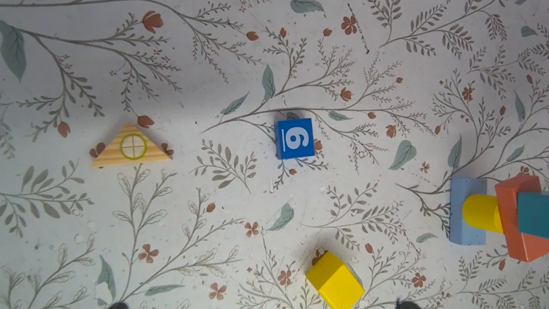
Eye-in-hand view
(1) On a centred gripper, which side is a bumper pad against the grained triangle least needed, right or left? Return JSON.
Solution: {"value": "right"}
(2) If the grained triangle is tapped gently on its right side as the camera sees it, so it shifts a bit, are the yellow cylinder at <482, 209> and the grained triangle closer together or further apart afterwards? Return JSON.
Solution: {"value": "further apart"}
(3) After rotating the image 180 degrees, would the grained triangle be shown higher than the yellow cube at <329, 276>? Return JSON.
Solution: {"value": "no"}
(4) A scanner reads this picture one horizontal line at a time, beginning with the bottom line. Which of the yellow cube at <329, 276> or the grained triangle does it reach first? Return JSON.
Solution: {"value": "the yellow cube"}
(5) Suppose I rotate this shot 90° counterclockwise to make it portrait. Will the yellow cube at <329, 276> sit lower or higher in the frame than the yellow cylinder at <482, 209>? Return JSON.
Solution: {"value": "lower"}
